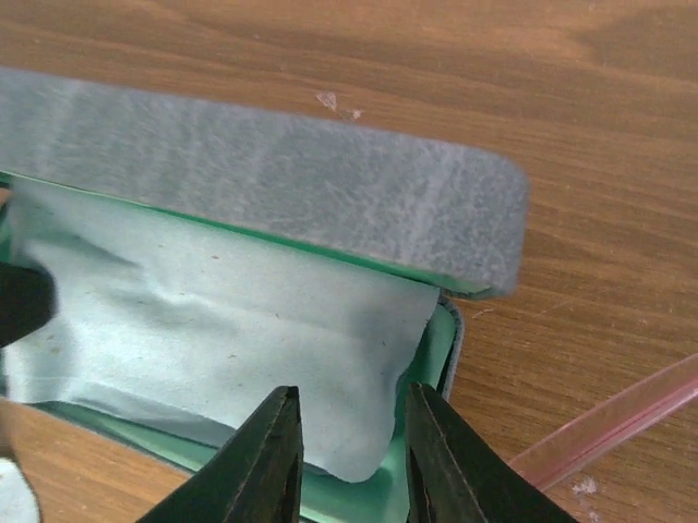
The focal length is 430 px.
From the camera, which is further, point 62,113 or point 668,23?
point 668,23

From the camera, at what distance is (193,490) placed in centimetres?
5.5

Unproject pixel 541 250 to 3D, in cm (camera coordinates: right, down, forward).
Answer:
(5.6, -0.4, 12.6)

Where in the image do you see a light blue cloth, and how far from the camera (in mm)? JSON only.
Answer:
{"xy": [206, 316], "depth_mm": 124}

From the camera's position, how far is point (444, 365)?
11.2 centimetres

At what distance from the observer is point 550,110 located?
0.435 ft

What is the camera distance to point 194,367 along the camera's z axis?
12.4cm

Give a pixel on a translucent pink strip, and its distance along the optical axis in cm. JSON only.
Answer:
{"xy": [611, 425], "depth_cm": 11.4}

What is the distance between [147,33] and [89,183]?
143mm

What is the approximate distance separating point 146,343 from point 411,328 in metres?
0.078

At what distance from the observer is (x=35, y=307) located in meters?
0.122

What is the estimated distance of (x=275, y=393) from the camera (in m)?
0.087

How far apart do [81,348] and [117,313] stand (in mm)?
16

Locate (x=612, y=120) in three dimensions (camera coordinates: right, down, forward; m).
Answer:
(0.080, -0.043, 0.128)

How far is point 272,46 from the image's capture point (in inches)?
6.19

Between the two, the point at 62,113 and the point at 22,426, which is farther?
the point at 22,426

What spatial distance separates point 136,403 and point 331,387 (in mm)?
60

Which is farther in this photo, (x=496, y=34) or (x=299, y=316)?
(x=496, y=34)

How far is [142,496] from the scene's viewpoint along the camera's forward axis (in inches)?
5.38
